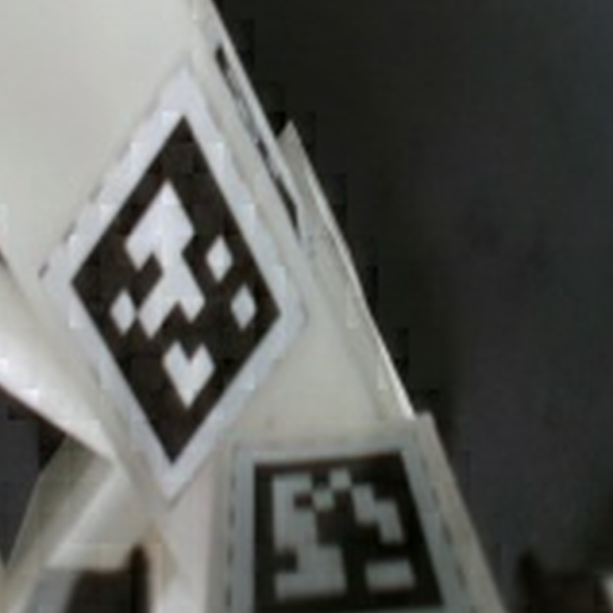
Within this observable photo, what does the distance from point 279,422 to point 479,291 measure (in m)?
0.124

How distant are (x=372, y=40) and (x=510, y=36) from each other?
4.1 cm

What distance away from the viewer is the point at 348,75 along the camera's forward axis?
17.8 cm

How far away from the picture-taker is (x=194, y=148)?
0.258ft

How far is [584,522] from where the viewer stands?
0.215 meters

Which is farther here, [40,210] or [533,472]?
[533,472]

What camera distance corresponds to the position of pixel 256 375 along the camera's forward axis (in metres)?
0.085

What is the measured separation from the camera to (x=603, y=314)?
0.659 ft

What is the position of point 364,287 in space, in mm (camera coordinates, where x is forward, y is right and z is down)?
(190, 18, -3)

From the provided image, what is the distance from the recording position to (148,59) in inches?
2.99

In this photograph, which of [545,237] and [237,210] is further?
[545,237]

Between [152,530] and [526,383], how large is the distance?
0.143 m

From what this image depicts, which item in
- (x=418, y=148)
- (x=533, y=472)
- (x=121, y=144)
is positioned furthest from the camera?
(x=533, y=472)

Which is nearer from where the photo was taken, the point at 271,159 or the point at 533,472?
the point at 271,159

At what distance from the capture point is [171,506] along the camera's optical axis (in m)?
0.088

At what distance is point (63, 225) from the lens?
0.079 metres

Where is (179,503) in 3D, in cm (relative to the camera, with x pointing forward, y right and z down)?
(8.8, -1.8, 1.6)

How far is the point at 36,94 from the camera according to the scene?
7.5cm

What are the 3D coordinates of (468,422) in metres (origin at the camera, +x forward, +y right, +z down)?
(0.203, 0.053, 0.021)

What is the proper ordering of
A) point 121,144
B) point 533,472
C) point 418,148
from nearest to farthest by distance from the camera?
point 121,144, point 418,148, point 533,472

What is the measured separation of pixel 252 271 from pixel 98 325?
21 mm

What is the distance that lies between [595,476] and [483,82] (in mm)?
89
